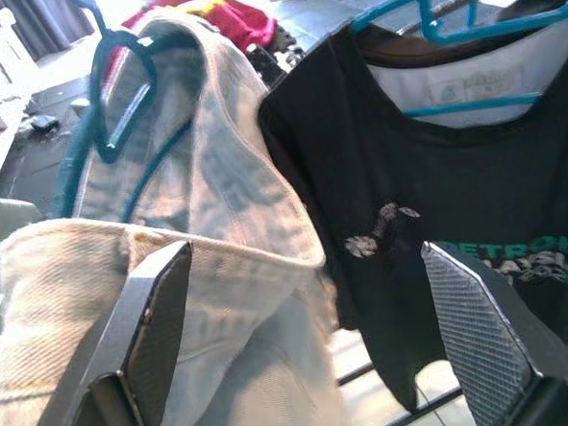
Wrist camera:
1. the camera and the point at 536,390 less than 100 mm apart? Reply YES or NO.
YES
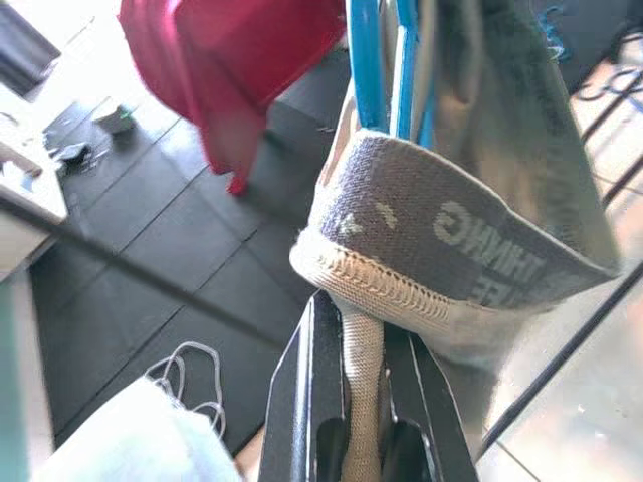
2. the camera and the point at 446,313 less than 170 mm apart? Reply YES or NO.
YES
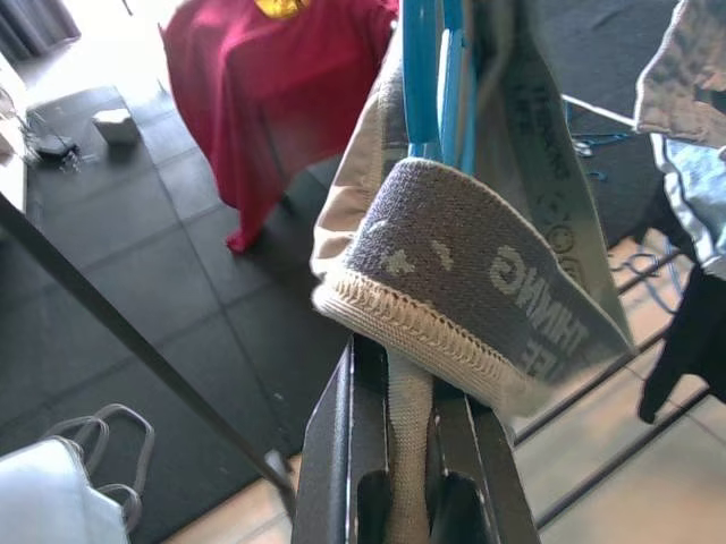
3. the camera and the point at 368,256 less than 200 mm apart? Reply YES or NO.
YES
